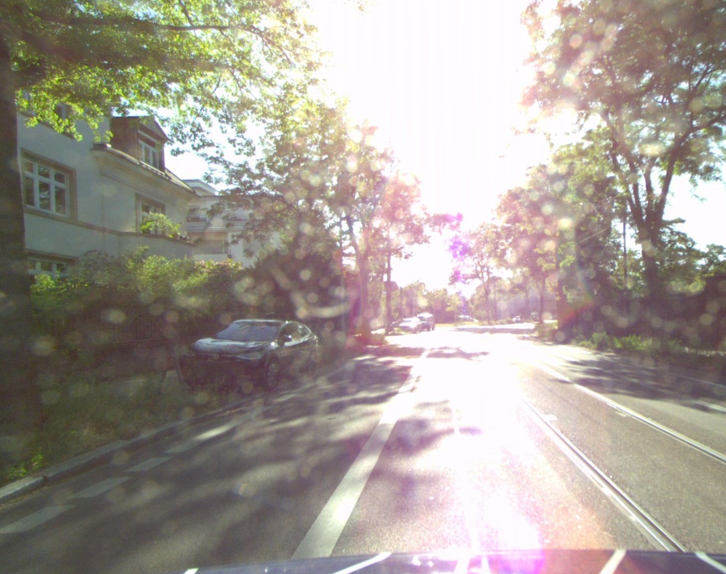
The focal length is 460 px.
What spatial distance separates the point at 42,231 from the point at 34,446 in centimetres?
1408

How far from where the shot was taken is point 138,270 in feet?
69.9

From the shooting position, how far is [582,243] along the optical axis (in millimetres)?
38350

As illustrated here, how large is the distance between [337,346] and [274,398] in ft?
24.5

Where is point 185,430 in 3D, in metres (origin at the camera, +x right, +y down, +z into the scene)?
(-2.60, 2.24, 7.73)

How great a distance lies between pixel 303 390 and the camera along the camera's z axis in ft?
39.0

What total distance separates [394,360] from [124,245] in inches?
472

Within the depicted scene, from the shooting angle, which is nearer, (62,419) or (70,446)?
(70,446)

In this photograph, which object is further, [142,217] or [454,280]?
[454,280]

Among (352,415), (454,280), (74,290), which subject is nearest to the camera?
(352,415)

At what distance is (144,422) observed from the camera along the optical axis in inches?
312

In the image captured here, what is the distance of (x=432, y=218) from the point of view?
1521 inches

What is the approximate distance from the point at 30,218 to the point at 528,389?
656 inches

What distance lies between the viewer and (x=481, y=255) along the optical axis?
72.1 m

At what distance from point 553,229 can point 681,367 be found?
15693 mm

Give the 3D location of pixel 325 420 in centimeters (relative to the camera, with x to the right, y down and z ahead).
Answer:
(-55, 228, 800)

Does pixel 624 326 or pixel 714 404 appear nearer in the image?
pixel 714 404

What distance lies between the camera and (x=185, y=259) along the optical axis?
23648 mm

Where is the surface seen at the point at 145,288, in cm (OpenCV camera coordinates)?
(-791, 14, 1997)

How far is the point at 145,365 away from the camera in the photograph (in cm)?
1403

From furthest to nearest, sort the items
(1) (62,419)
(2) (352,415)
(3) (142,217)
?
(3) (142,217) → (2) (352,415) → (1) (62,419)

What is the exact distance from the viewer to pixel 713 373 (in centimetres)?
969

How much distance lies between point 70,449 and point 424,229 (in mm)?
34590
